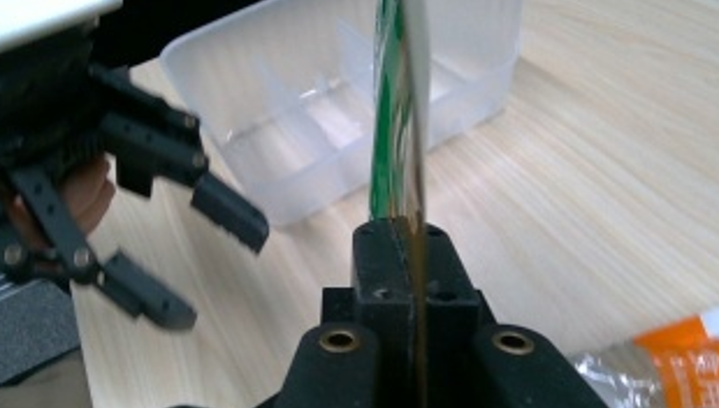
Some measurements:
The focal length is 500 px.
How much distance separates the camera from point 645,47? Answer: 43.5 cm
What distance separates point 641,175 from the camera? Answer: 34.0 cm
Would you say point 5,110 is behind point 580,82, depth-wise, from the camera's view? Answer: No
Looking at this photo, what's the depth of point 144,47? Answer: 87.7 cm
